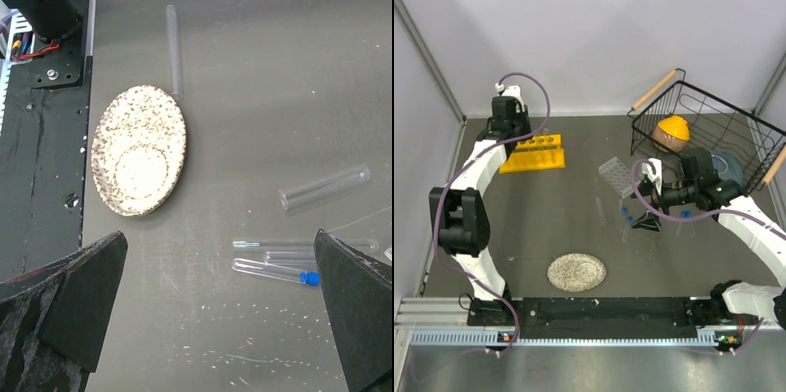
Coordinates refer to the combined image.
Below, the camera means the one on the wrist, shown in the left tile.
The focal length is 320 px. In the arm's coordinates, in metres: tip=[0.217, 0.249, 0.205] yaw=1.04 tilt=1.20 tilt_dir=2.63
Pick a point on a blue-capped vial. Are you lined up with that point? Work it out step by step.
Blue-capped vial: at (275, 271)
Going straight down, the gripper lands at: (233, 278)
Error right in the image ≈ 0.043 m
Error up in the image ≈ 0.006 m
Image right, in the arm's axes = (cos(yaw), sin(yaw)) = (cos(1.04), sin(1.04)) = (0.506, 0.862)
Image up, in the arm's axes = (-sin(yaw), cos(yaw)) = (-0.862, 0.506)
Move = error right * image right + error up * image up = 0.043 * (0.506, 0.862) + 0.006 * (-0.862, 0.506) = (0.017, 0.040) m
Goal = tip + move = (0.217, 0.249) + (0.017, 0.040) = (0.234, 0.289) m
Length of the move = sqrt(0.017^2 + 0.040^2) = 0.043 m
Lined up (within 0.02 m)? 0.043 >= 0.02, so no
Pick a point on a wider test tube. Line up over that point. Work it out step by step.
Wider test tube: at (324, 187)
Going straight down, the gripper lands at: (233, 278)
Error right in the image ≈ 0.101 m
Error up in the image ≈ 0.096 m
Image right, in the arm's axes = (cos(yaw), sin(yaw)) = (cos(1.04), sin(1.04)) = (0.506, 0.862)
Image up, in the arm's axes = (-sin(yaw), cos(yaw)) = (-0.862, 0.506)
Move = error right * image right + error up * image up = 0.101 * (0.506, 0.862) + 0.096 * (-0.862, 0.506) = (-0.032, 0.136) m
Goal = tip + move = (0.217, 0.249) + (-0.032, 0.136) = (0.185, 0.385) m
Length of the move = sqrt((-0.032)^2 + 0.136^2) = 0.140 m
Lined up already (within 0.02 m)? 0.140 >= 0.02, so no
